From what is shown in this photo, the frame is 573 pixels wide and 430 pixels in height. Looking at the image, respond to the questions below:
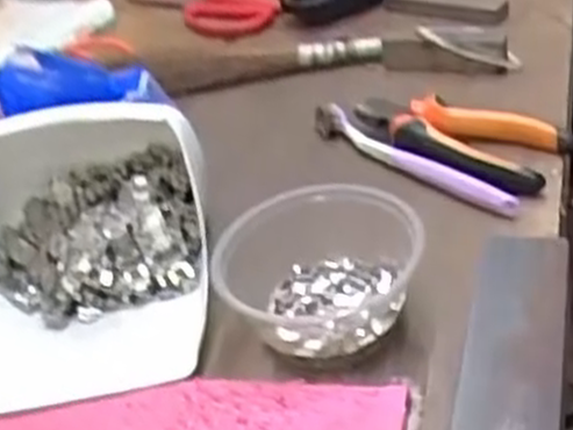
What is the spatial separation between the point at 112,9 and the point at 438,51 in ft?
1.14

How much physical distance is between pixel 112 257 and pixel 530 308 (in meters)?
0.24

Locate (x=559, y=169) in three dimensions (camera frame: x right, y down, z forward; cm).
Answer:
(17.4, -2.9, 57.3)

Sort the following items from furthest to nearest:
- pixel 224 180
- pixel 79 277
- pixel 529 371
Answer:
pixel 224 180 → pixel 79 277 → pixel 529 371

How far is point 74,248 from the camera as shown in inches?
21.28

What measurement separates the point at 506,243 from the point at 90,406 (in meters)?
0.24

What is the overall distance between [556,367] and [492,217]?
12.6 centimetres

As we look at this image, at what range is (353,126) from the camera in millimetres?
634

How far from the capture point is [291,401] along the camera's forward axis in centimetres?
44.4

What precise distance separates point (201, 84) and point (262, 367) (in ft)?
1.05

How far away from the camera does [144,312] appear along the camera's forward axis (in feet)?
1.72

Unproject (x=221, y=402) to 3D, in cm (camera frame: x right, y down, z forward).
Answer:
(-3.1, 9.0, 45.2)

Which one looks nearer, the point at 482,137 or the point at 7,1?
the point at 482,137

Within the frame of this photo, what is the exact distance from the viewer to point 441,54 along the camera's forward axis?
0.69 metres

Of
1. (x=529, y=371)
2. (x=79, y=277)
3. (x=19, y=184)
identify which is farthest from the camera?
(x=19, y=184)

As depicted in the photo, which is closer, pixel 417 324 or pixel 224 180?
pixel 417 324

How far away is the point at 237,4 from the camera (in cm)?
83.7

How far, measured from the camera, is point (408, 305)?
48.9 cm

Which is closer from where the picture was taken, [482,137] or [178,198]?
[178,198]

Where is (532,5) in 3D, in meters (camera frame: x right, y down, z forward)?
(0.205, -0.175, 0.749)

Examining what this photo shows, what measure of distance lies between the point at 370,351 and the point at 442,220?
0.12m

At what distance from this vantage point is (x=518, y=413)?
1.363 ft

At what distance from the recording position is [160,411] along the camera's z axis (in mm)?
458
